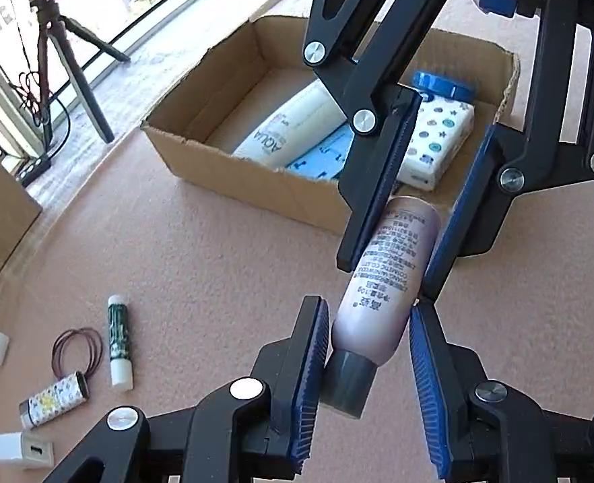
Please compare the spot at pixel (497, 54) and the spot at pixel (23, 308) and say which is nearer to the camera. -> Comparing the spot at pixel (497, 54) and the spot at pixel (23, 308), the smaller distance from the camera belongs to the spot at pixel (497, 54).
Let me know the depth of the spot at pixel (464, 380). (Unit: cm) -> The camera is separated from the spot at pixel (464, 380) by 8 centimetres.
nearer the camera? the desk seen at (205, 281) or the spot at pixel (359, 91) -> Of the desk seen at (205, 281) and the spot at pixel (359, 91), the lower depth value goes to the spot at pixel (359, 91).
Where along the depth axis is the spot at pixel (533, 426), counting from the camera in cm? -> The camera is separated from the spot at pixel (533, 426) by 6 centimetres.
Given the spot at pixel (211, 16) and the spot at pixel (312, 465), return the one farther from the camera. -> Between the spot at pixel (211, 16) and the spot at pixel (312, 465), the one lying at greater depth is the spot at pixel (211, 16).
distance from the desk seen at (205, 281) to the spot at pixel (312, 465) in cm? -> The actual distance between the desk seen at (205, 281) and the spot at pixel (312, 465) is close to 15 centimetres.
